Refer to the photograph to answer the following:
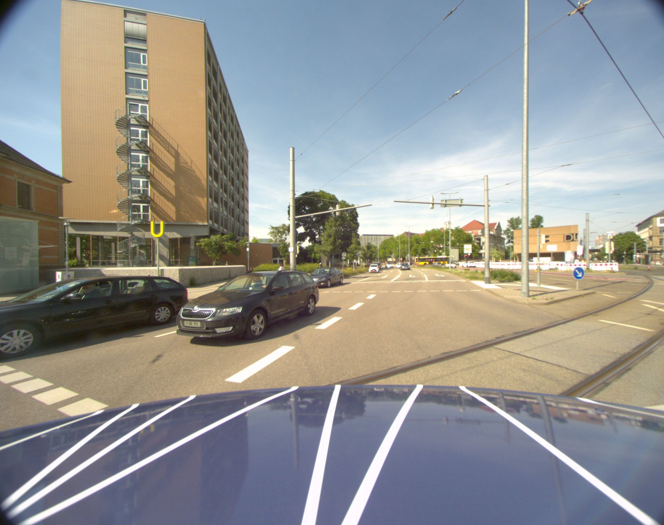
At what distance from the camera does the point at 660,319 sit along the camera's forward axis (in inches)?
274

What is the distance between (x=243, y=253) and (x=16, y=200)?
24.1 meters

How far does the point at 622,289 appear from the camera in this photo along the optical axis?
585 inches

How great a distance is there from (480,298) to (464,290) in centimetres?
329

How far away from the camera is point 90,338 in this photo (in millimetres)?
5488

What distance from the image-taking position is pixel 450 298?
12.0m

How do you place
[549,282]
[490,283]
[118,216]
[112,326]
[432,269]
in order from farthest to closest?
[432,269] > [118,216] > [549,282] > [490,283] > [112,326]

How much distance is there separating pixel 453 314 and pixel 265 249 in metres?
38.7

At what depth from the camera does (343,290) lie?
15.6 m

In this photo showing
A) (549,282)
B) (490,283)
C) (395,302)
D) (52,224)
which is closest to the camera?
(395,302)

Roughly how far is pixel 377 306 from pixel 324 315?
308 centimetres

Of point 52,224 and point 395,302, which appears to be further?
point 52,224

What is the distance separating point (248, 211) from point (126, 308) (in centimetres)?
7497

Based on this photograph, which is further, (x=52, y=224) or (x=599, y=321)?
(x=52, y=224)

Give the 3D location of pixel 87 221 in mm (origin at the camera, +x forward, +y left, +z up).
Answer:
(34484, 33809, 5679)

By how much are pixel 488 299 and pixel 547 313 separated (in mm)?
3387

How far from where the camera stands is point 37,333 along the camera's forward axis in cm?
493

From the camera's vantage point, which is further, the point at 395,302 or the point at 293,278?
the point at 395,302

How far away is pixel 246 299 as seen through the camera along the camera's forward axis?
5.63 m

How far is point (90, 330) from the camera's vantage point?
216 inches

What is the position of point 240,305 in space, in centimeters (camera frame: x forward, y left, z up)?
(518, 194, -91)

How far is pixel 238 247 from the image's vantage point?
37334mm

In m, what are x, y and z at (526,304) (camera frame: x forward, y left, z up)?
(9.03, -7.42, -1.61)
